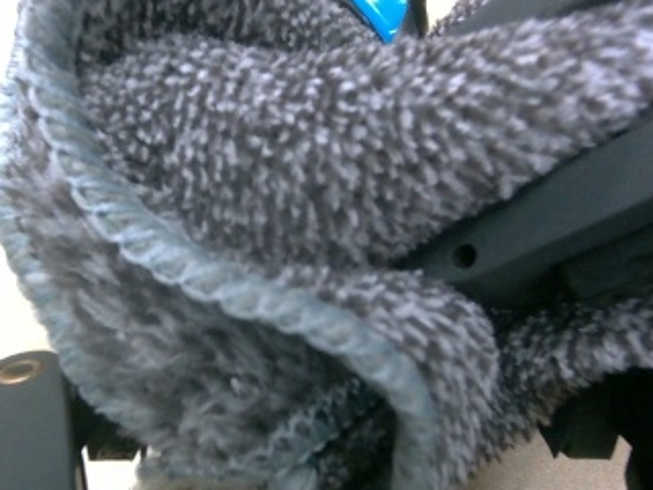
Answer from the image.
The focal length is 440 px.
Query: From where this photo was taken, how far away is the point at (1, 325)? I need it in cm. Use a full sentence.
Result: The camera is separated from the point at (1, 325) by 10.0 centimetres.
Query: From the camera's point of view, which is nearer: the point at (25, 333) or the point at (564, 292)? Use a full sentence.
Result: Of the point at (564, 292) and the point at (25, 333), the one nearer the lens is the point at (564, 292).
Query: Estimate how far from the lens the point at (649, 333) is. I need it in cm. Use a full sentence.
Result: The point at (649, 333) appears at a camera distance of 5.3 centimetres.
Query: Could you estimate how far the point at (603, 19) is from the camera? I need it in cm. Use a full sentence.
Result: Along the camera's viewing axis, the point at (603, 19) is 4.3 centimetres out.
